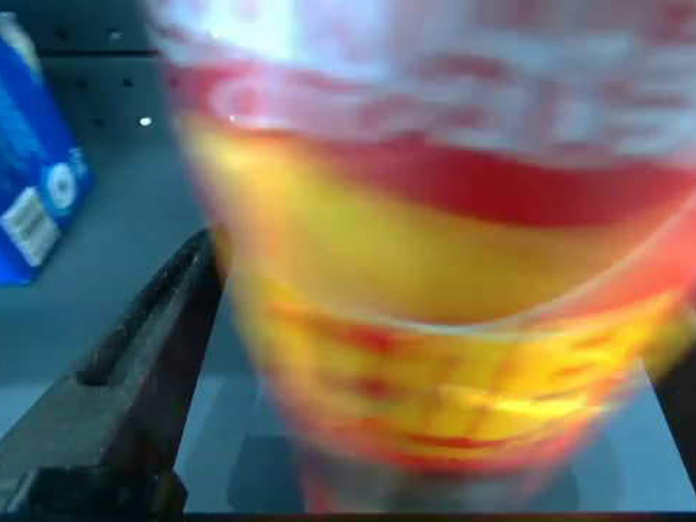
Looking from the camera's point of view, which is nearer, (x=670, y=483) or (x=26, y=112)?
(x=670, y=483)

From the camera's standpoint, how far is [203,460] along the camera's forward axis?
0.17 m

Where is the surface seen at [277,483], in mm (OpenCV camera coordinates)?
(-24, 76, 163)

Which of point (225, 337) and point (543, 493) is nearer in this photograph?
point (543, 493)

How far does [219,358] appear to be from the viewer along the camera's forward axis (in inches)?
7.69

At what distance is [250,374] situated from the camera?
191 millimetres

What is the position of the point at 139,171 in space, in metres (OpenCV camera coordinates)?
(-0.117, -0.050, 0.276)

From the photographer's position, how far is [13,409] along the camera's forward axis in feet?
0.59

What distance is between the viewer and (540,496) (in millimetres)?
158

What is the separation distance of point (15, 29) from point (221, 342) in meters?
0.16

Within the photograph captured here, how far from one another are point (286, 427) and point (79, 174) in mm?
172

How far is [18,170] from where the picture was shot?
0.21 m

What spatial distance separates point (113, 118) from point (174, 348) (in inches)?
9.39

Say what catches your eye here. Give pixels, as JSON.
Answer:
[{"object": "canister", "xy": [466, 247]}]

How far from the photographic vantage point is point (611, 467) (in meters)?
0.17

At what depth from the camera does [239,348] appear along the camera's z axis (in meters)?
0.20

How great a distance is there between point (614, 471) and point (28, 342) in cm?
23.4

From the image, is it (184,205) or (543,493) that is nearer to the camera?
(543,493)
